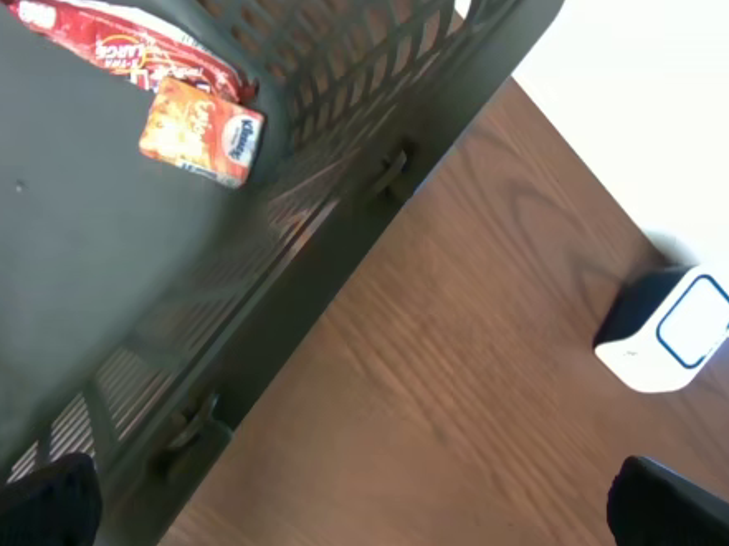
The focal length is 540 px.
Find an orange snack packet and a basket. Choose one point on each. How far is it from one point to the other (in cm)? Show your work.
Orange snack packet: pixel (202, 131), depth ~ 36.4 cm
Basket: pixel (19, 338), depth ~ 34.0 cm
Offset in the image plane ~ 17.8 cm
Depth offset = 36.4 - 34.0 = 2.4 cm
Total distance = sqrt(offset in the image plane**2 + depth offset**2) = sqrt(17.8**2 + 2.4**2) = 18.0 cm
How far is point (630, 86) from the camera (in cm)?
50.8
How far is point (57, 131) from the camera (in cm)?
35.6
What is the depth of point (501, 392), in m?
0.53
